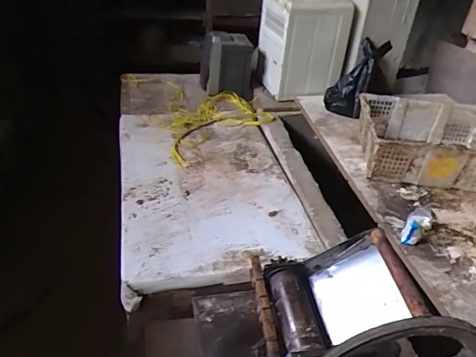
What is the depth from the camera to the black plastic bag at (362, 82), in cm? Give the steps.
Edges: (390, 40), (335, 114)
Real span across the view ≈ 37.6 cm
Span in the image = √((390 − 335)² + (114 − 40)²) = 92 px
Focal length ≈ 400 px
Distance from the camera = focal length × real span / span in the image = 400 × 37.6 / 92 = 163.5 cm
